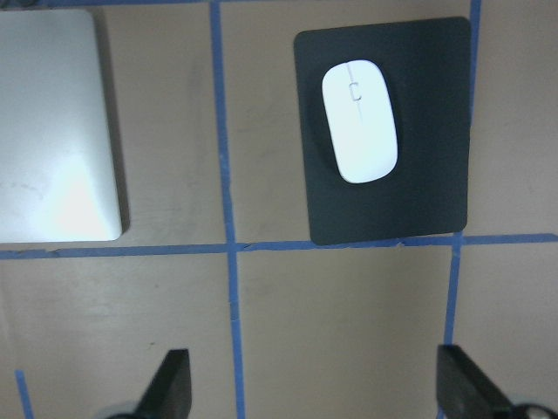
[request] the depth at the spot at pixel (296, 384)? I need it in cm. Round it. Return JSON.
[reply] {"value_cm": 46}
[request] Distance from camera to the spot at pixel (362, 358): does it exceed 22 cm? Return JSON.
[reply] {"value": true}
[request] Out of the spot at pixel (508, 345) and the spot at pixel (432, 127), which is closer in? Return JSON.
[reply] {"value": "spot at pixel (432, 127)"}
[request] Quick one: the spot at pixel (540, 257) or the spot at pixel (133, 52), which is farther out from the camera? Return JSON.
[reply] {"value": "spot at pixel (540, 257)"}
